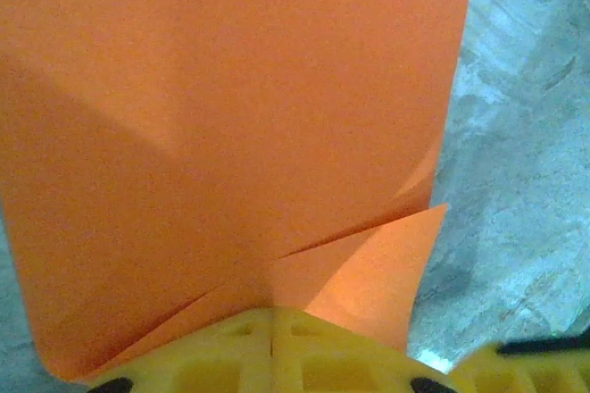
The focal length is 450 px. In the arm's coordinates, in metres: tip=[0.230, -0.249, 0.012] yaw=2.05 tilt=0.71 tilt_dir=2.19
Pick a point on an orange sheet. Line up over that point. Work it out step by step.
Orange sheet: pixel (213, 74)
Going straight down, the gripper lands at: (263, 329)
Gap right in the image ≈ -0.011 m
Gap up in the image ≈ 0.054 m
Image right, in the arm's axes = (cos(yaw), sin(yaw)) = (cos(2.05), sin(2.05)) = (-0.461, 0.887)
Image up, in the arm's axes = (-sin(yaw), cos(yaw)) = (-0.887, -0.461)
Move = gap right × image right + gap up × image up = -0.011 × (-0.461, 0.887) + 0.054 × (-0.887, -0.461) = (-0.043, -0.035) m
New position = tip + move = (0.230, -0.249) + (-0.043, -0.035) = (0.187, -0.284) m
Length of the move = √((-0.043)² + (-0.035)²) = 0.055 m
Already lined up (within 0.02 m)? 0.055 ≥ 0.02, so no
